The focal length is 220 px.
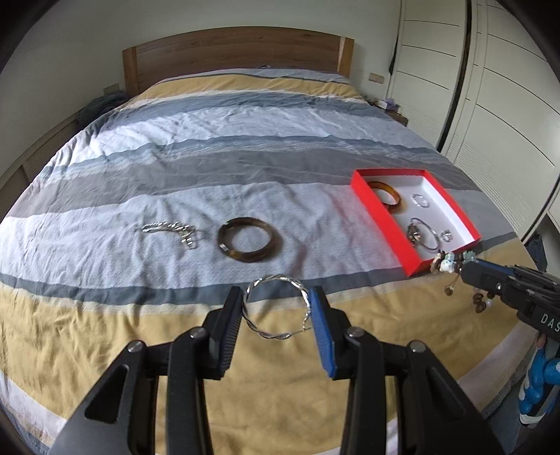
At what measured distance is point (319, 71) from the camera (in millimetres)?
1240

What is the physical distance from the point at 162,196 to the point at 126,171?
186 mm

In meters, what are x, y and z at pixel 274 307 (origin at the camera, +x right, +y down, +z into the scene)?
(-0.003, 0.076, 0.220)

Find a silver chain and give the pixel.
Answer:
[174, 227]

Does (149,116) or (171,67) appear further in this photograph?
(171,67)

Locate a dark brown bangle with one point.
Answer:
[246, 244]

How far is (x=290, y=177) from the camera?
1.268ft

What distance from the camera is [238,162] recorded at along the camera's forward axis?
1.357ft

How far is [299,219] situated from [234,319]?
9.20 inches

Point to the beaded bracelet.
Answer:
[451,263]

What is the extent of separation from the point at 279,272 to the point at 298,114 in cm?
68.5

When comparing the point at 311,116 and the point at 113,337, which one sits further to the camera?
the point at 311,116

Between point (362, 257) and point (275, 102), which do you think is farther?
point (275, 102)

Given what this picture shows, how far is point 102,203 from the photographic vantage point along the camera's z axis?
316 mm

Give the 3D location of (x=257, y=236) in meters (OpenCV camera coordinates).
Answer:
(-0.027, 0.000, 0.286)

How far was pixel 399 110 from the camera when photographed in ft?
4.931

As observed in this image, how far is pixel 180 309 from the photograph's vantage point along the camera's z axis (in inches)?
8.19

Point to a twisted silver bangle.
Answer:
(276,308)

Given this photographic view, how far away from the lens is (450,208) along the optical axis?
1.105ft

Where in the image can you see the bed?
[104, 350]

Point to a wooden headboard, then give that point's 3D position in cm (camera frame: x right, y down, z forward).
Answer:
(238, 52), at (-29.3, -137.2, 115.6)

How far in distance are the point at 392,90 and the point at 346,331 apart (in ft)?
7.500

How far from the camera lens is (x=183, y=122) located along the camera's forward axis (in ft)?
2.026
